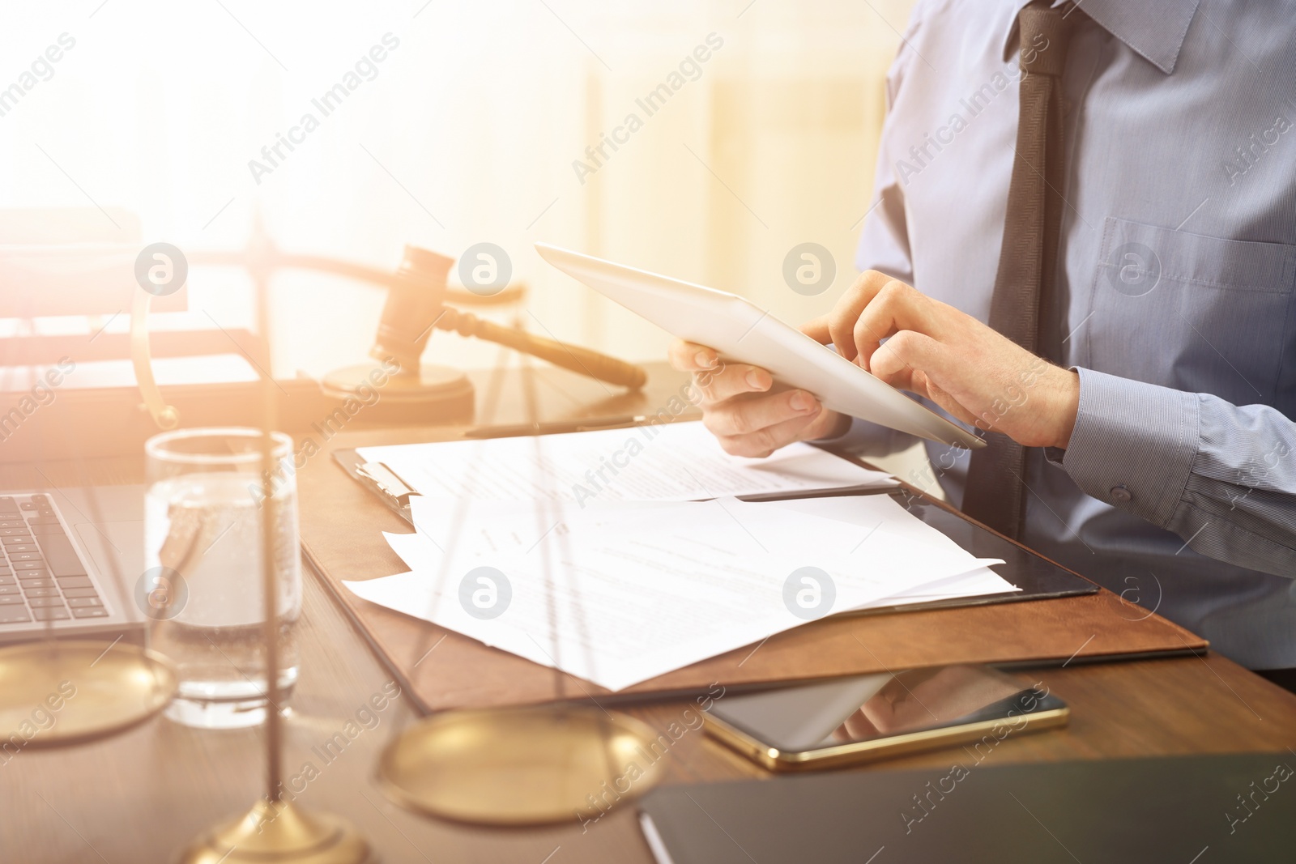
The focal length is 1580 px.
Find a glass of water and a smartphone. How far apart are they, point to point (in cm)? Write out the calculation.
Glass of water: at (218, 570), depth ~ 57.1 cm
Smartphone: at (880, 717), depth ~ 57.7 cm
Offset across the image ~ 24.6 cm
Depth offset = 57.7 - 57.1 = 0.6 cm
Distance = sqrt(offset across the image**2 + depth offset**2) = sqrt(24.6**2 + 0.6**2) = 24.6 cm
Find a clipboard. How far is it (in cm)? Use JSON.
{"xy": [919, 505], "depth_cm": 83.1}
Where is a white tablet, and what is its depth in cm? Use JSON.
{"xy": [757, 345], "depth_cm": 77.5}
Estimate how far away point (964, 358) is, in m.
0.807
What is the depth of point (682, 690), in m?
0.592
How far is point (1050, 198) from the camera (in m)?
0.921
